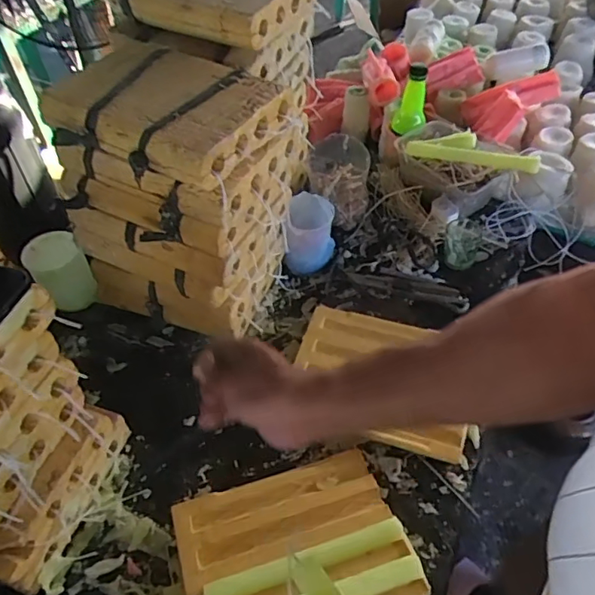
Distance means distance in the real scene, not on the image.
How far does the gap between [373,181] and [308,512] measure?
57.8 centimetres

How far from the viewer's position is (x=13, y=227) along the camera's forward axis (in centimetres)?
197.4

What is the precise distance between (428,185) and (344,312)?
298mm

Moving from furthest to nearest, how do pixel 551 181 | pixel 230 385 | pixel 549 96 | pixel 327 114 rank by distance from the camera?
pixel 327 114, pixel 549 96, pixel 551 181, pixel 230 385

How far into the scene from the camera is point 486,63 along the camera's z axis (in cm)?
102.1

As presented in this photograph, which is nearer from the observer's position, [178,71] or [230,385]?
[230,385]

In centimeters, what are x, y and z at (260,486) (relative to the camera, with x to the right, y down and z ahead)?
(-4.0, 20.7, 58.3)

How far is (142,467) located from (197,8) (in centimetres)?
55.0

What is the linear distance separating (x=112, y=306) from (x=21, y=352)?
13.50 inches

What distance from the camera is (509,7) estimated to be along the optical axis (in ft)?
4.17

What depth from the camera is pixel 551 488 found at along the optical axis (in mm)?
1362

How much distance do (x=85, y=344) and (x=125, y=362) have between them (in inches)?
2.79

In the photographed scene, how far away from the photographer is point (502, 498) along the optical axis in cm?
134.5

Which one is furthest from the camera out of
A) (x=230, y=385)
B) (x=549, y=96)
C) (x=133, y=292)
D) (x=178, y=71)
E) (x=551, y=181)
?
(x=549, y=96)

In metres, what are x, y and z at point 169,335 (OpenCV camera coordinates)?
(-0.181, 0.054, 0.753)

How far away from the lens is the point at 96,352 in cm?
74.0

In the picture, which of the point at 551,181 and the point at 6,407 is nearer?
the point at 6,407

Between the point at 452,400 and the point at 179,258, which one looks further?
the point at 179,258

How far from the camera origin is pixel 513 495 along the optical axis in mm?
1350

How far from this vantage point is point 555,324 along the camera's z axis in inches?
14.84

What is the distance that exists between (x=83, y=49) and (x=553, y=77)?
1.23 meters

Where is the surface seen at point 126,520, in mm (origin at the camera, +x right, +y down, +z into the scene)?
(-186, 243, 581)

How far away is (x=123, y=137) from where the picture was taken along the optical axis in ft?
1.68
